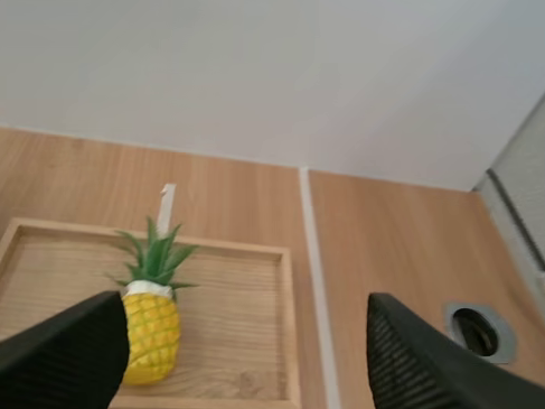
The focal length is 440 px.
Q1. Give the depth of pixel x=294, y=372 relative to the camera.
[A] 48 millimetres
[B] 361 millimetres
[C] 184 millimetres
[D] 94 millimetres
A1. B

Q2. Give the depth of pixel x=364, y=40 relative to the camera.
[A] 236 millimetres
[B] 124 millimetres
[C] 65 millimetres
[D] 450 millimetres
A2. D

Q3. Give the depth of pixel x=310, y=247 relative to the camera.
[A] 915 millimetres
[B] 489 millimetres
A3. B

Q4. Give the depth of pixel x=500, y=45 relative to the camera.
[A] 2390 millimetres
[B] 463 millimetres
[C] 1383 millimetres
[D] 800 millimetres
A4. B

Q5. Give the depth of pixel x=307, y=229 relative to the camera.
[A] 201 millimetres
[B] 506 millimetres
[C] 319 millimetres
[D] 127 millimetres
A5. B

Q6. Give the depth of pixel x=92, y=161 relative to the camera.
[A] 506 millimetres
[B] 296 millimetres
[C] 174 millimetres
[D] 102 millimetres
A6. A

